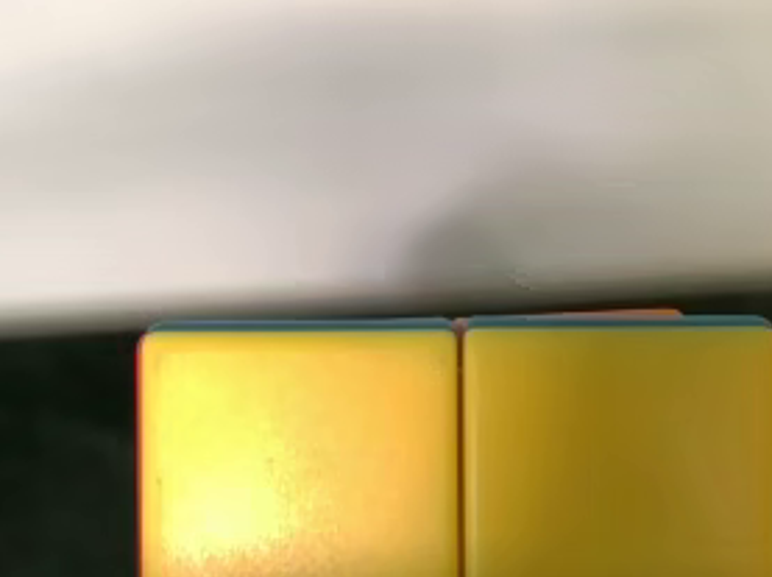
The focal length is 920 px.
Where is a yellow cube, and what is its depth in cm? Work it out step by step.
Position in the image: (296, 413)
Edges: (140, 483), (455, 483)
Span in pixels = 455 - 140 = 315 px
Real span ≈ 2.4 cm
Depth = focal length · real span / span in pixels = 920 · 2.4 / 315 = 7.0 cm
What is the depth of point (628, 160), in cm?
18.9
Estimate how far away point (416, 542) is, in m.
0.069
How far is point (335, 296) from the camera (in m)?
0.178
